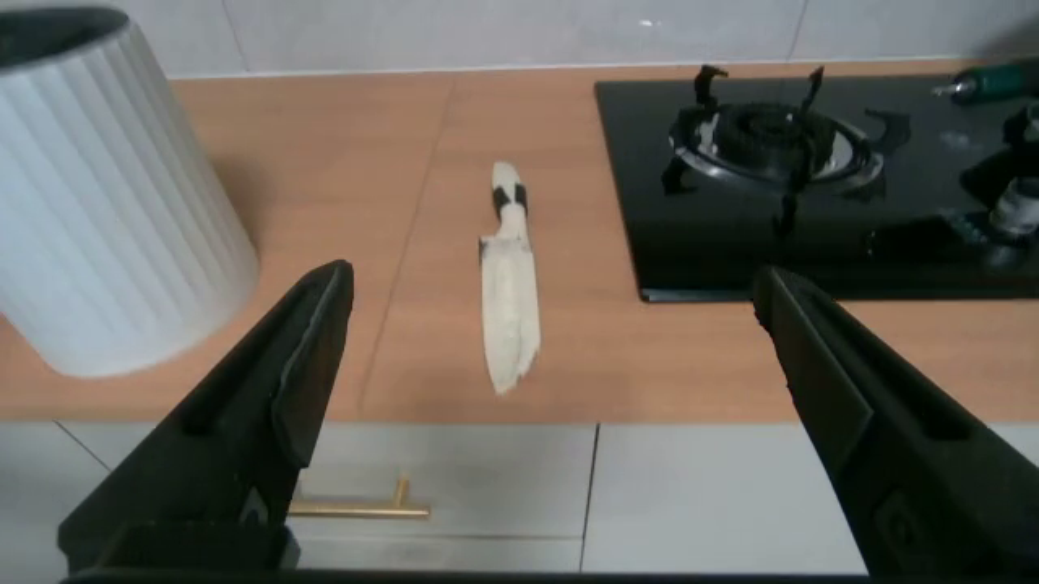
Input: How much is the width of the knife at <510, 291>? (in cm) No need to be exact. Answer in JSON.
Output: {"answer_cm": 4}
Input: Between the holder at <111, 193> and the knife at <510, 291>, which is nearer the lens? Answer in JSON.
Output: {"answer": "holder"}
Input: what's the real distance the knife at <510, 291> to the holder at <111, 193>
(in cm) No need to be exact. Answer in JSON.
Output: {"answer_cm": 26}
